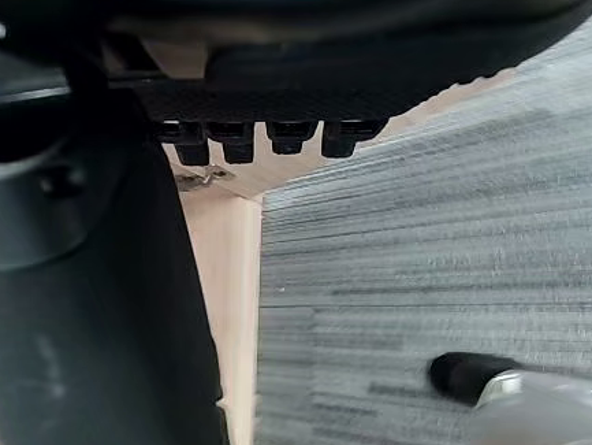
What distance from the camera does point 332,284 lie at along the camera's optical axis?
0.701 metres

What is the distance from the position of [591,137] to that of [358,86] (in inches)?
25.04

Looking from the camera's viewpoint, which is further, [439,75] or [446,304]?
[446,304]

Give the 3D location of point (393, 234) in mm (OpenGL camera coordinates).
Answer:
(154, -21, -669)

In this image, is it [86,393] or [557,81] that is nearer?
[86,393]

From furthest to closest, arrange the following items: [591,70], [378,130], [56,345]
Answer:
1. [591,70]
2. [378,130]
3. [56,345]

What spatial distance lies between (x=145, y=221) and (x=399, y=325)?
615 millimetres

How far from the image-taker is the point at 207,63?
5.5cm

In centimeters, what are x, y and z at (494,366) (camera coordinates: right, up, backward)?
(25.3, -18.5, -53.6)

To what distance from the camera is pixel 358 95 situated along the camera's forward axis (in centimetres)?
6.8

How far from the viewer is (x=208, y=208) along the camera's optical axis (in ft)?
2.305

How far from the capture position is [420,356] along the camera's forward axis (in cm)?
59.8

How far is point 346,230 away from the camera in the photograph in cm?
71.3

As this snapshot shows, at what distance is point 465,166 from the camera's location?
0.641m

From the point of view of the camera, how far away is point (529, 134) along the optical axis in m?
0.608

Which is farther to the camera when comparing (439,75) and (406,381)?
(406,381)

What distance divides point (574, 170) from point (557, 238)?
9.4cm

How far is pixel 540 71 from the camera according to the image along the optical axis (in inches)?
24.62

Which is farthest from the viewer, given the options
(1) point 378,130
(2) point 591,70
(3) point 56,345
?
(2) point 591,70

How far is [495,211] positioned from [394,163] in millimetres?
175

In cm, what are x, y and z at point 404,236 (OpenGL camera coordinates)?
(16.8, -2.2, -65.9)

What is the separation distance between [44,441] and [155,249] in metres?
0.030

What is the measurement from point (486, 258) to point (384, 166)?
220 millimetres
